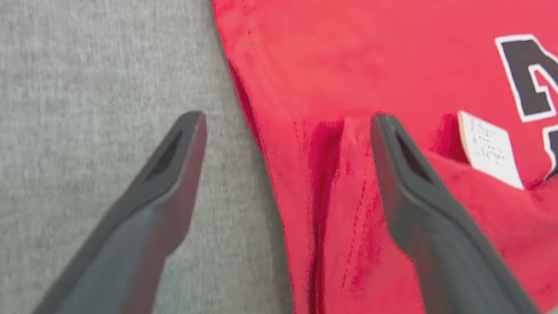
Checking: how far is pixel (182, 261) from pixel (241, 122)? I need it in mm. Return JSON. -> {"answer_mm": 47}
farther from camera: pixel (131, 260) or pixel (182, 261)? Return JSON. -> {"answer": "pixel (182, 261)"}
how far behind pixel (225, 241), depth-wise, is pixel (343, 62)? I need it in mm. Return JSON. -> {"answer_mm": 25}
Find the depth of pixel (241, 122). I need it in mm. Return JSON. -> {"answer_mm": 141}
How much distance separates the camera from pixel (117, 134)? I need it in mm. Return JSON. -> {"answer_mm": 124}
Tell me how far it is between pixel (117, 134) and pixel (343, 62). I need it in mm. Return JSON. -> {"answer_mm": 87}
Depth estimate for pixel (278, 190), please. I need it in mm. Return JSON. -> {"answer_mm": 137}
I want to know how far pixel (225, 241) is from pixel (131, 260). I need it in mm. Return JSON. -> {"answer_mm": 63}
